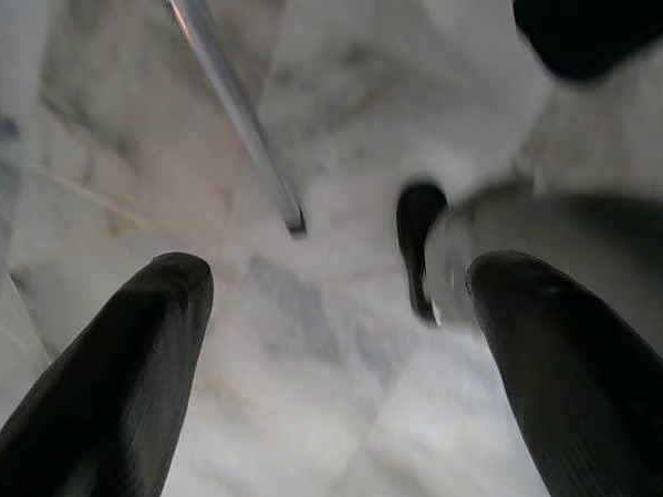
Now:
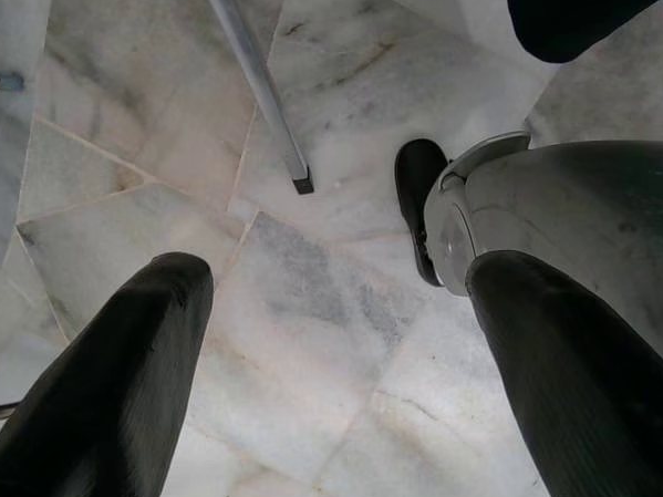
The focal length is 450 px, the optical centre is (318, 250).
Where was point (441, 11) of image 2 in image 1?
[426, 59]
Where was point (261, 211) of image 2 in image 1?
[256, 255]
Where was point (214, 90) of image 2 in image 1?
[206, 136]
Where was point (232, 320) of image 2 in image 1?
[229, 362]
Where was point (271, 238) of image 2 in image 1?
[266, 280]
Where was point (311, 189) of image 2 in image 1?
[304, 232]
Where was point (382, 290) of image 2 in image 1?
[377, 329]
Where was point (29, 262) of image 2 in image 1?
[22, 309]
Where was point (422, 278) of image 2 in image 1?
[417, 317]
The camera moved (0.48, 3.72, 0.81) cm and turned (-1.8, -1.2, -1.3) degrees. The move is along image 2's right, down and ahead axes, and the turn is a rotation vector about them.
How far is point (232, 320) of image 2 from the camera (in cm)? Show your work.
In image 1: (229, 362)
Lens distortion: small
Corrected for the turn = (229, 362) rotated by (1.8, 1.2, 1.3) degrees = (237, 345)
Shift in y = 345 - 320 = 25 px
Pixels from centre = 345 - 250 = 95 px
Depth = (focal length * move down - pixels from centre * move ahead) / shift = (450 * 3.72 - 95 * 0.81) / 25 = (1674 - 76.95) / 25 = 1597.05 / 25 = 63.9 cm
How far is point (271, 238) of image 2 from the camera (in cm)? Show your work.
In image 1: (266, 280)
Lens distortion: small
Corrected for the turn = (266, 280) rotated by (1.8, 1.2, 1.3) degrees = (275, 265)
Shift in y = 265 - 238 = 27 px
Pixels from centre = 265 - 250 = 15 px
Depth = (focal length * move down - pixels from centre * move ahead) / shift = (450 * 3.72 - 15 * 0.81) / 27 = (1674 - 12.15) / 27 = 1661.85 / 27 = 61.5 cm
